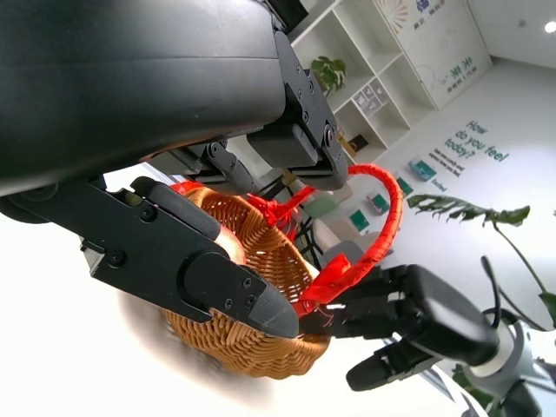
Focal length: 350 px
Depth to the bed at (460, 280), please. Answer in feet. I don't see a bed.
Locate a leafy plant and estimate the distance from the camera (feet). (508, 216), 5.7 feet
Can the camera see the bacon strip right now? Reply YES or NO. NO
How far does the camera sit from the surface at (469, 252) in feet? Maybe 8.6 feet.
